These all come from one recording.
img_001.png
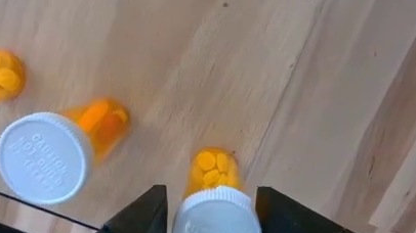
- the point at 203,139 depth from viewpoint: 15.1cm
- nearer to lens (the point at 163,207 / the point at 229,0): the point at 163,207
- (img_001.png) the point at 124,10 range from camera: 14.2cm
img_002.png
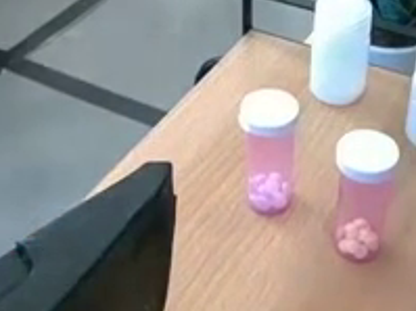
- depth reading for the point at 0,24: 225.4cm
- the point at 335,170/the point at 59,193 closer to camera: the point at 335,170
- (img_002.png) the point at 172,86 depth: 195.2cm
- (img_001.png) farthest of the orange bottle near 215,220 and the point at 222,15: the point at 222,15
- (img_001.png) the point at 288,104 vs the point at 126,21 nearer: the point at 126,21
